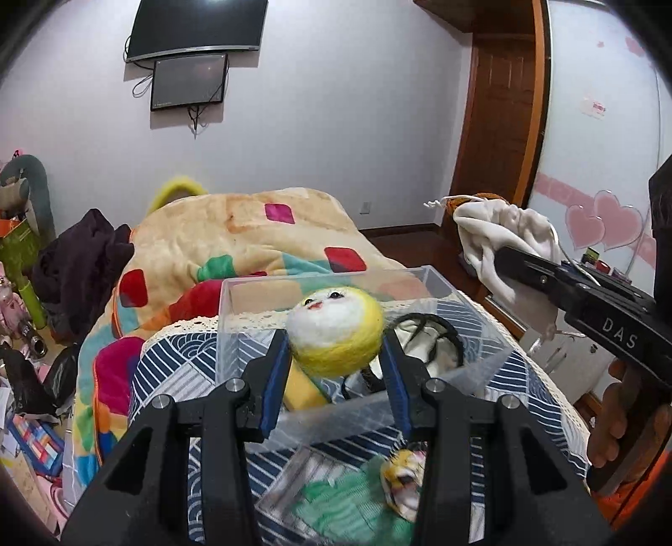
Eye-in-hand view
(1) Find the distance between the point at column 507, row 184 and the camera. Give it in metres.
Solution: approx. 1.562 metres
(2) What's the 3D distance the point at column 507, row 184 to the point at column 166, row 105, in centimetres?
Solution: approx. 224.4 centimetres
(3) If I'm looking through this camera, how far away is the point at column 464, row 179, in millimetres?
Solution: approx. 1930 millimetres
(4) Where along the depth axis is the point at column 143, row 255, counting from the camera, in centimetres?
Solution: approx. 49.6 centimetres
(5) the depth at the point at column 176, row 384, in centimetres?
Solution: approx. 20.3 centimetres
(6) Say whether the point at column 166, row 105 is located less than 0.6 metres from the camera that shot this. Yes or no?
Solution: no
